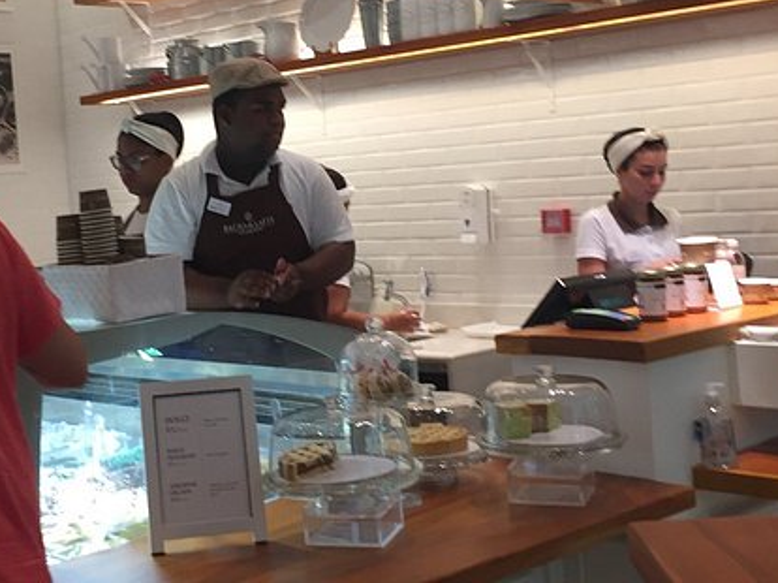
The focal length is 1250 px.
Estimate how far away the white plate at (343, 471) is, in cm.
229.7
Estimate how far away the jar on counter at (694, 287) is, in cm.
333.2
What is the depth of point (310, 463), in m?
2.316
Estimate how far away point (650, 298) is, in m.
3.180
